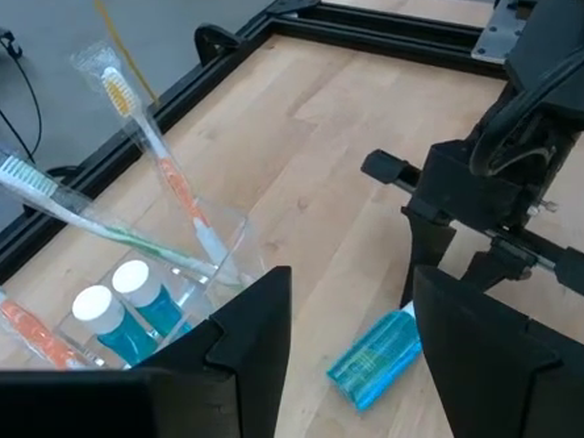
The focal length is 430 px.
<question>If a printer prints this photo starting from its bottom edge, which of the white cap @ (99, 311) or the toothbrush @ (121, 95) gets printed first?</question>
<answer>The white cap.</answer>
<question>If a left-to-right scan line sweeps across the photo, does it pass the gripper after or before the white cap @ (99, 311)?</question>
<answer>After.</answer>
